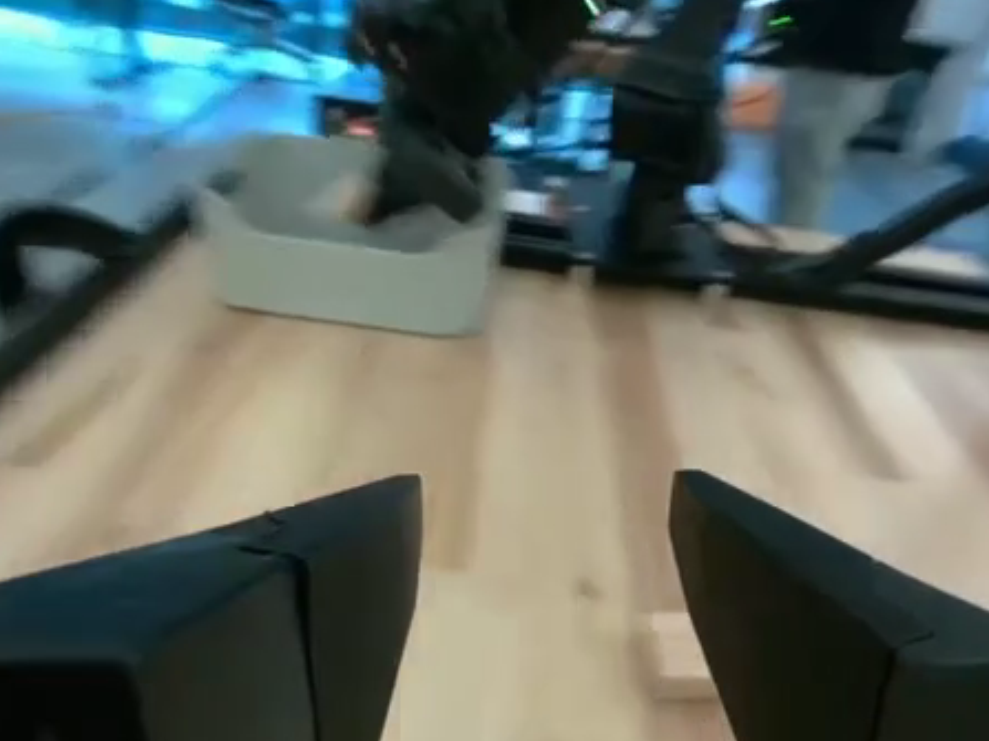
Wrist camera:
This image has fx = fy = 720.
- Does the block located at (671, 651) lie closer than 300 mm to the tips of the claw?
- Yes
